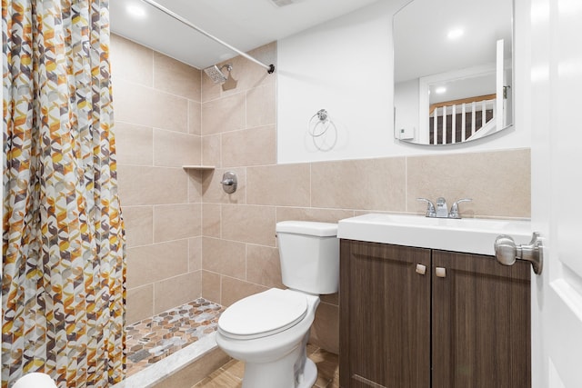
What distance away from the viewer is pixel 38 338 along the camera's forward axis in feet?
3.30

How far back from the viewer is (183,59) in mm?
2355

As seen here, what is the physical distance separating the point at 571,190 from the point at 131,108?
2372 millimetres

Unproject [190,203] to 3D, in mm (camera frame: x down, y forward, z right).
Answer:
(80, 2463, -883)

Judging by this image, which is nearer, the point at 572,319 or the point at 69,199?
the point at 572,319

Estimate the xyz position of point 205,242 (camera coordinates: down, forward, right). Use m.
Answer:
(0.43, 2.52, -0.77)

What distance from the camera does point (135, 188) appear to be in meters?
2.08

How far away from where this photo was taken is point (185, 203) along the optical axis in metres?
2.42

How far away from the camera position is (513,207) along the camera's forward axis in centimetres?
129

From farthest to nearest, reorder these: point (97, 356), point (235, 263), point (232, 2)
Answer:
point (235, 263) → point (232, 2) → point (97, 356)

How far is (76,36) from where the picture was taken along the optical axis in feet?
3.51

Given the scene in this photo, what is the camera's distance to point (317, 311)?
1.88 m

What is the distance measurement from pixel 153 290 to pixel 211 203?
820 mm

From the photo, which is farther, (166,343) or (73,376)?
(166,343)

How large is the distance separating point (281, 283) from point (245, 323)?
80 centimetres

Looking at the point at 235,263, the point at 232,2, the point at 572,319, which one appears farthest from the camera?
the point at 235,263

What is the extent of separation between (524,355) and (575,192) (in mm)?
936

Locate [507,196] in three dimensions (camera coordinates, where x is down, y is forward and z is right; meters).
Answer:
(0.01, 1.30, 1.01)

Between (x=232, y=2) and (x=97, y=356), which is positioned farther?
(x=232, y=2)

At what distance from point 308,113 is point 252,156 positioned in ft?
1.86

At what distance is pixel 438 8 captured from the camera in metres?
1.49

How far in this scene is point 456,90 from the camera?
1.46 m

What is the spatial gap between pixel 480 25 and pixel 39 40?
73.7 inches
